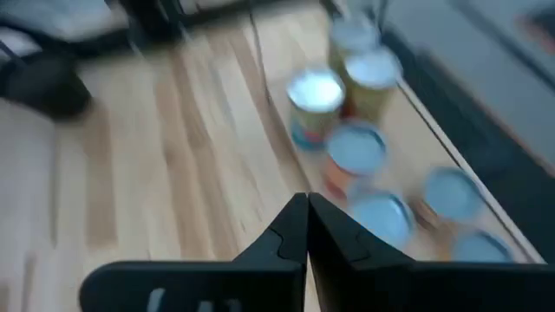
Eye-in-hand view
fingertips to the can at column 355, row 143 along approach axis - 209 millimetres.
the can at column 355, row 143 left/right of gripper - Right.
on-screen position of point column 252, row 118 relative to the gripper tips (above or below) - Above.
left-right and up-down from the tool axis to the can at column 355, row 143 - Right by 73 millimetres, down by 40 millimetres.
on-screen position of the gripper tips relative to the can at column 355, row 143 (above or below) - Below.
